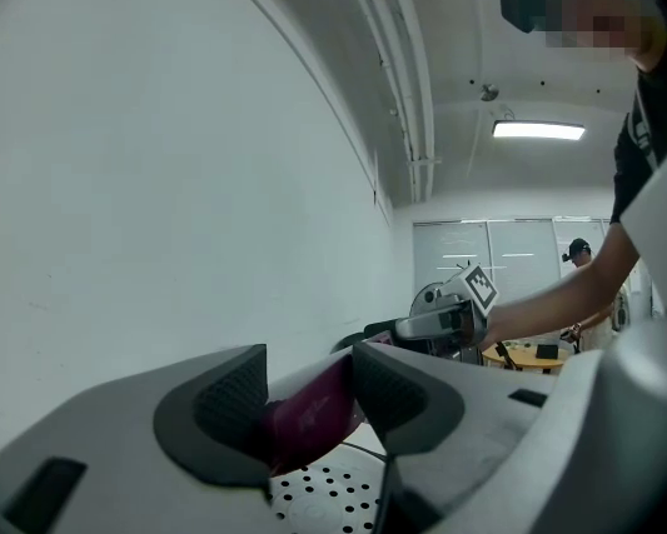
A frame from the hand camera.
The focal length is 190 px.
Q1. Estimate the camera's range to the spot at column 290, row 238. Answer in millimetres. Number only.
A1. 547

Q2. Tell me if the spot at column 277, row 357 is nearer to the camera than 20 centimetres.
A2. No

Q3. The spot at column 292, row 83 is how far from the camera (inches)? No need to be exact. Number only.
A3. 20

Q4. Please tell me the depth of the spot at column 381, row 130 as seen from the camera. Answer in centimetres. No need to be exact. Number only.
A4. 223

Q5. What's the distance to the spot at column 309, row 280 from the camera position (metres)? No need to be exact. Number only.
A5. 0.65

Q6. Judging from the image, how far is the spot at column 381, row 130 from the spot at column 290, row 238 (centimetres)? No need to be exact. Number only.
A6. 259

